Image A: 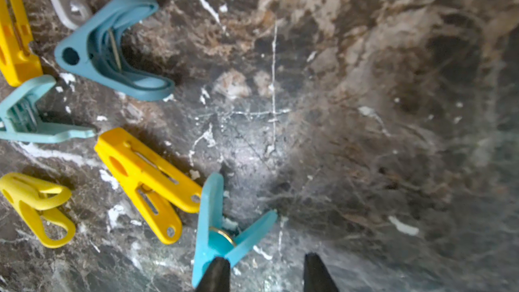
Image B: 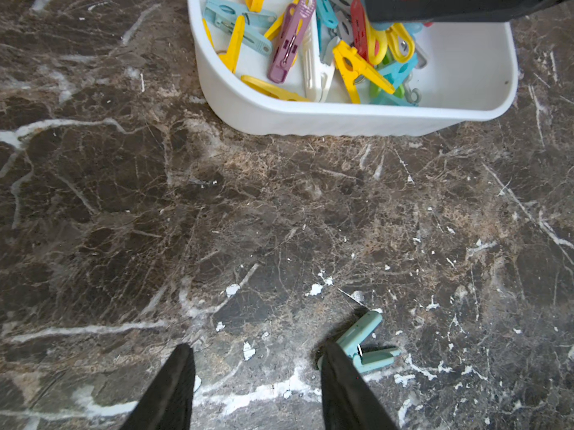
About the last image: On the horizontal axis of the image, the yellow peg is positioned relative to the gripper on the right.
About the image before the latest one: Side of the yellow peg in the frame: left.
